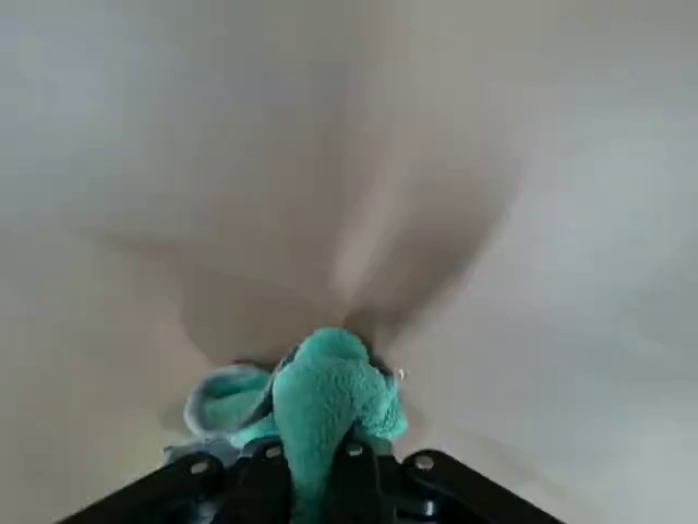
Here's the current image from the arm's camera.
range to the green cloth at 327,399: 115 mm.
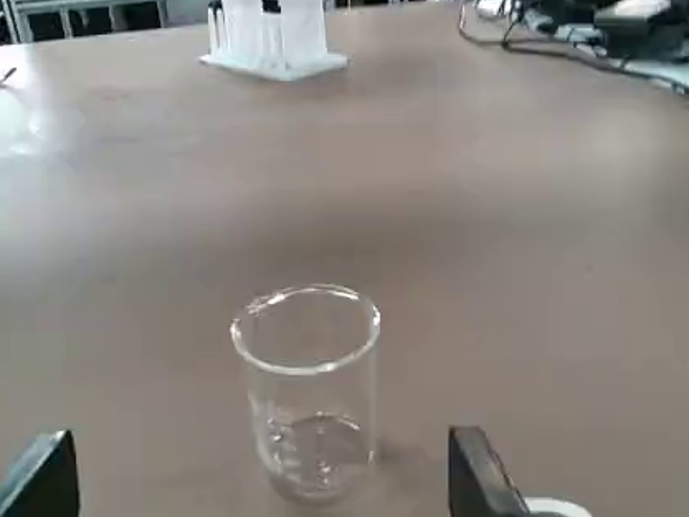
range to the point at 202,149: 562 mm.
